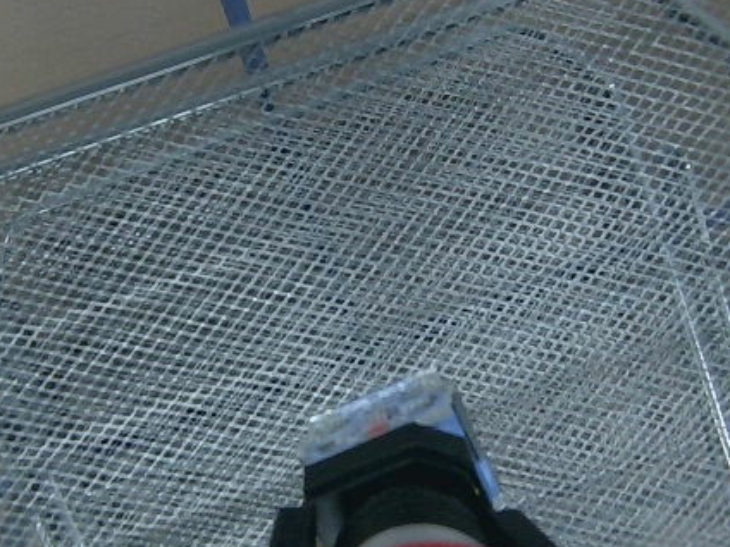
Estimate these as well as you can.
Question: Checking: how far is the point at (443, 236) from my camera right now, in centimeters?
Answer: 31.4 centimeters.

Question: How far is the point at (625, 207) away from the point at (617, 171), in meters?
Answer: Roughly 0.015 meters in a straight line.

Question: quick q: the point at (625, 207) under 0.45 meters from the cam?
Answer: Yep.

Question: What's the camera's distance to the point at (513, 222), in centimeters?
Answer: 31.4 centimeters or so.

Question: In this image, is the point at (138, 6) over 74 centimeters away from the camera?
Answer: Nope.

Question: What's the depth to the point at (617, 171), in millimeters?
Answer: It's roughly 318 millimeters from the lens.

